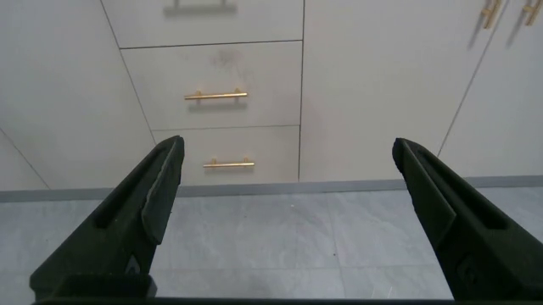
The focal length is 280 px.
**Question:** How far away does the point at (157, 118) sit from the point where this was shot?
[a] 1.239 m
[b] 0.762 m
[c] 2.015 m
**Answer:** b

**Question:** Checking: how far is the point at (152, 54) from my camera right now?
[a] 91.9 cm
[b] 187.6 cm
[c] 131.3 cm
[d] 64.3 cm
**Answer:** d

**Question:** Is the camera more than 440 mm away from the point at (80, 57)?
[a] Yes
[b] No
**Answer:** a

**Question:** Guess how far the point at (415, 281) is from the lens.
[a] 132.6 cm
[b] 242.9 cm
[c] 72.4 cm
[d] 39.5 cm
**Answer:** c

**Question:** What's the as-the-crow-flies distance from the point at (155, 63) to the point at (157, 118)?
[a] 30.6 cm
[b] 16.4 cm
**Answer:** b

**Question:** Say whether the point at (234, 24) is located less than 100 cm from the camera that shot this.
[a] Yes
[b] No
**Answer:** a

